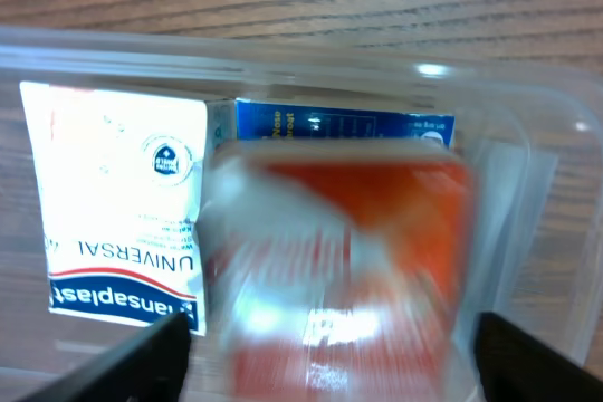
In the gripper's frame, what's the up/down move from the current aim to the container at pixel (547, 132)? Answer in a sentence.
Relative to where the jaws point in the wrist view, the container is 2.9 centimeters up.
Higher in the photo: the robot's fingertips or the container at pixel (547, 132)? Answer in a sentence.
The container at pixel (547, 132) is higher in the photo.
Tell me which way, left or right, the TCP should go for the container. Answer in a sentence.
To center on the container, the arm must translate right.
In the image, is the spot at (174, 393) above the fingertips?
No.
